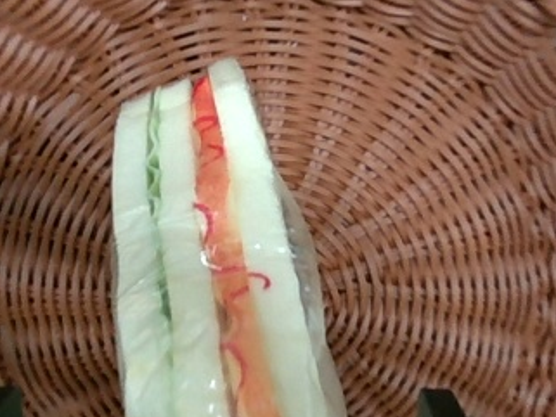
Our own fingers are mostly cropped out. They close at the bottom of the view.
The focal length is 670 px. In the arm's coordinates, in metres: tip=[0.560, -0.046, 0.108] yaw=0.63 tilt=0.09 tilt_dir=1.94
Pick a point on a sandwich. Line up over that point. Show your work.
Sandwich: pixel (226, 333)
Going straight down, the gripper lands at: (225, 400)
Offset right in the image ≈ 0.000 m
Offset up in the image ≈ 0.016 m
Image right, in the arm's axes = (cos(yaw), sin(yaw)) = (cos(0.63), sin(0.63)) = (0.808, 0.589)
Image up, in the arm's axes = (-sin(yaw), cos(yaw)) = (-0.589, 0.808)
Move = offset right · image right + offset up · image up = 0.000 · (0.808, 0.589) + 0.016 · (-0.589, 0.808) = (-0.009, 0.013) m
Target = tip + move = (0.560, -0.046) + (-0.009, 0.013) = (0.551, -0.033) m
Length of the move = √((-0.009)² + 0.013²) = 0.016 m
Lined up to begin with (within 0.02 m)? 0.016 < 0.02, so yes
